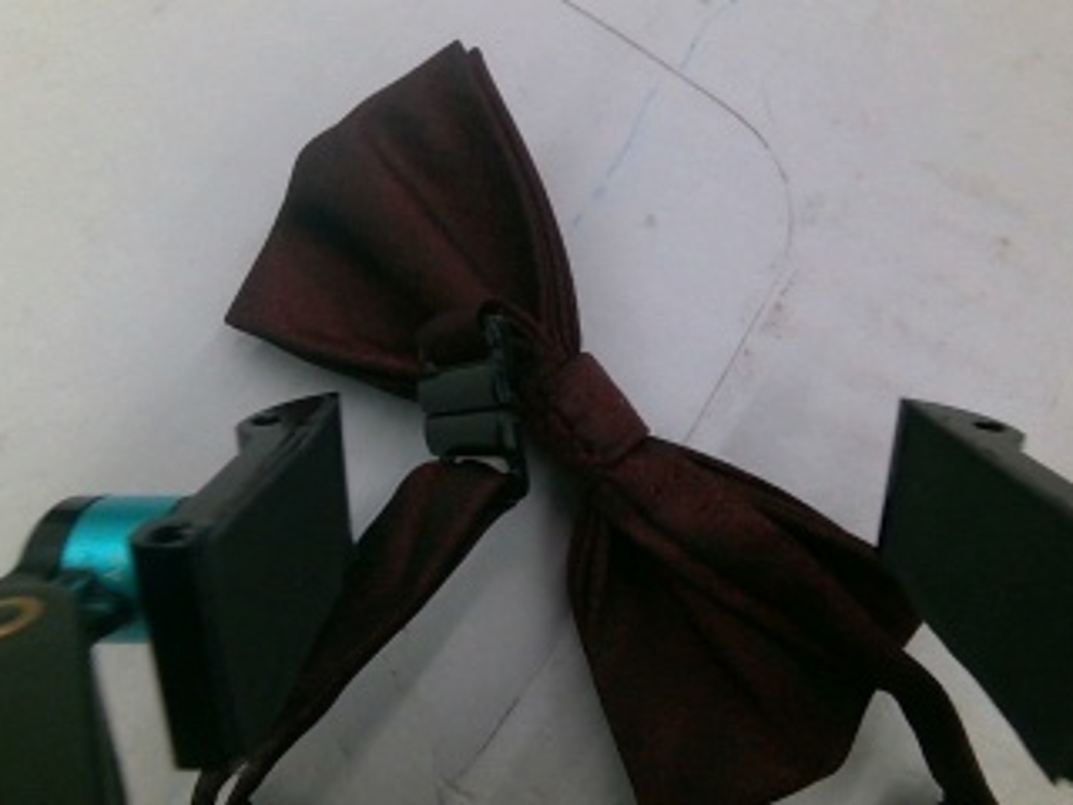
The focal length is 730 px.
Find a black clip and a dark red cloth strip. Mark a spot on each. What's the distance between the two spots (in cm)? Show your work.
Black clip: pixel (467, 394), depth ≈ 9.3 cm
Dark red cloth strip: pixel (749, 622), depth ≈ 9.3 cm
Gap across the image ≈ 4.6 cm
Depth gap = 9.3 - 9.3 = 0.0 cm
Total distance = √(gap across the image² + depth gap²) = √(4.6² + 0.0²) = 4.6 cm
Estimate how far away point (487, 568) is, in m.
0.12
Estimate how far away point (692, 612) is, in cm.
9.4
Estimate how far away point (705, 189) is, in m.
0.14
